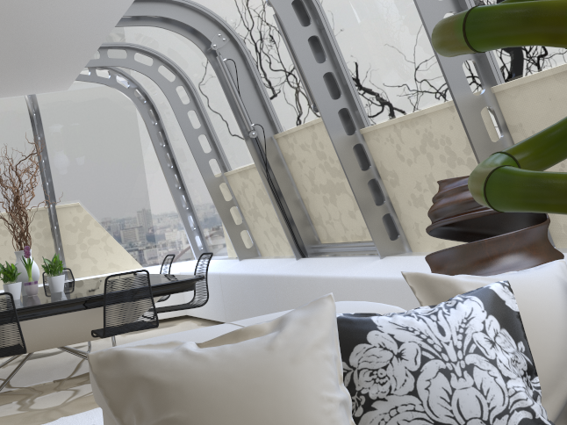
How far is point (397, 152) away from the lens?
5.70m

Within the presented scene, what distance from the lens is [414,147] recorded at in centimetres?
550

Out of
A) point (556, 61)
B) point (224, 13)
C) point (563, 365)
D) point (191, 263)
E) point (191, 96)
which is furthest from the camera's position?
point (191, 263)

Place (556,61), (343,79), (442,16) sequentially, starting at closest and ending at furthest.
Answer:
(556,61) → (442,16) → (343,79)

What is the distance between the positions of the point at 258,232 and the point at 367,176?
9.35 feet

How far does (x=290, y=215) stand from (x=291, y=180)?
333 mm

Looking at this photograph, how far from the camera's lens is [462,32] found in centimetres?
36

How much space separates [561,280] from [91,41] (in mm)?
5395

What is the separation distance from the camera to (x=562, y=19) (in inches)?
13.1

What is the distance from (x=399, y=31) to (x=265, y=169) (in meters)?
2.50

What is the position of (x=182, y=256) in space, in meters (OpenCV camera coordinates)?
(-1.40, 0.61, 10.73)

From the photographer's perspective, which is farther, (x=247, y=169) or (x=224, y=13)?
(x=247, y=169)

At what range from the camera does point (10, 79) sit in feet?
25.4

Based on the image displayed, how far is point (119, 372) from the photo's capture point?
1.76 metres

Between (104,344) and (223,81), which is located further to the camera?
(104,344)

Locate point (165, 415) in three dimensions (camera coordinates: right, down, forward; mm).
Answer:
(-251, 432, 1646)

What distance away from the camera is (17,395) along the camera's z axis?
21.1 ft

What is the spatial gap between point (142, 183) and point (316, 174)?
13.3 feet

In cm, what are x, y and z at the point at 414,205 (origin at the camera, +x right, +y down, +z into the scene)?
(98, -5, 581)

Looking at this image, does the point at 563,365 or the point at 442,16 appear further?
the point at 442,16

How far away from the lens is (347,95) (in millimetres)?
6015

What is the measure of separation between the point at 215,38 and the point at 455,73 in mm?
3174

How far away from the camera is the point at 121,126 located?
10106 millimetres
